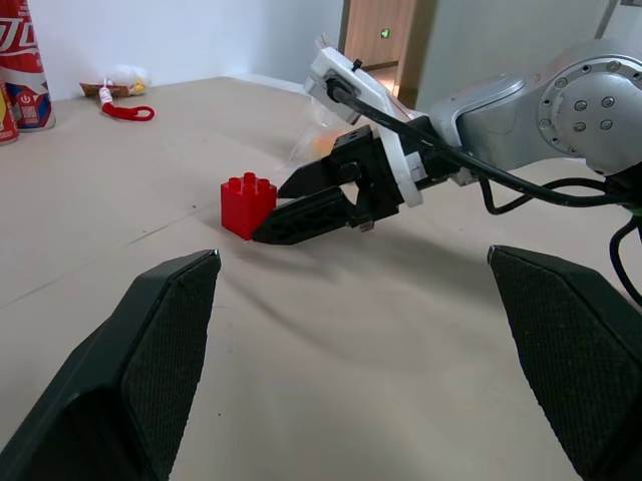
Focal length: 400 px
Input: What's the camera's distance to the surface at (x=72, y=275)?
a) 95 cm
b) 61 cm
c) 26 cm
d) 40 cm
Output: c) 26 cm
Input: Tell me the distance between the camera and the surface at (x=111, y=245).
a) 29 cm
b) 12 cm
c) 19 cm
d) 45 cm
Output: a) 29 cm
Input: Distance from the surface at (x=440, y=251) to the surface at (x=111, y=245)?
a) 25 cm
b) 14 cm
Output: a) 25 cm
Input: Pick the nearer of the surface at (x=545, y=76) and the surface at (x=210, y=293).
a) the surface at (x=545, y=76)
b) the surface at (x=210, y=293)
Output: b) the surface at (x=210, y=293)
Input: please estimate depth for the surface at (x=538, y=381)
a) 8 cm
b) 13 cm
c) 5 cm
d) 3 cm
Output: a) 8 cm
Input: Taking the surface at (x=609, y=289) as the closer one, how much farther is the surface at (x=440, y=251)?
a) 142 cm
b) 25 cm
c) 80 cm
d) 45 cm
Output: b) 25 cm
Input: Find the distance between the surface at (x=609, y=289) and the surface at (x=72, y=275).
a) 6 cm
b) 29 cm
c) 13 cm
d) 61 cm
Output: b) 29 cm
